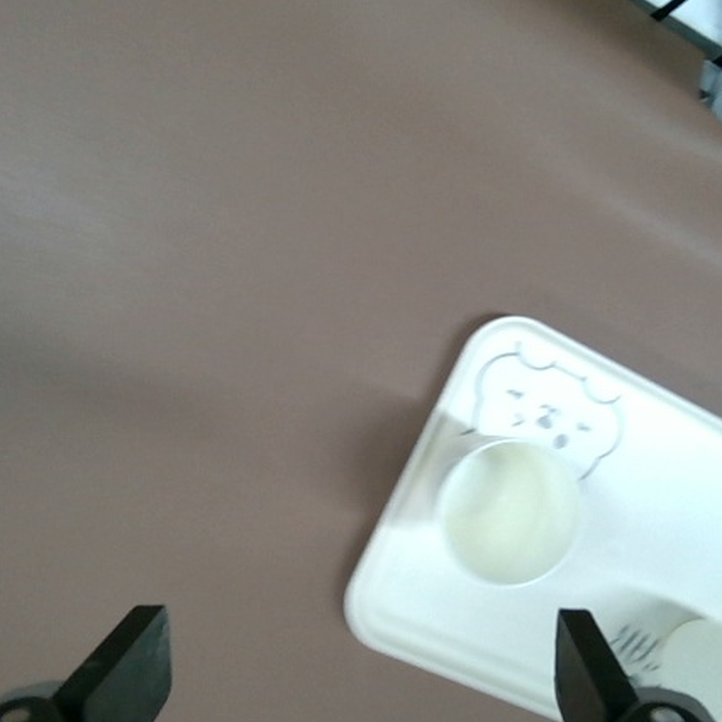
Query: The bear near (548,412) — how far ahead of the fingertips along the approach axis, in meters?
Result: 0.248 m.
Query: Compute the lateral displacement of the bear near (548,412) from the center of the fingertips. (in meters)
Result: Right 0.100 m.
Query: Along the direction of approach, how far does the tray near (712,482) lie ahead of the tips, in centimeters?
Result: 26.9 cm.
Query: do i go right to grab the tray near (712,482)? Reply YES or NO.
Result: YES.
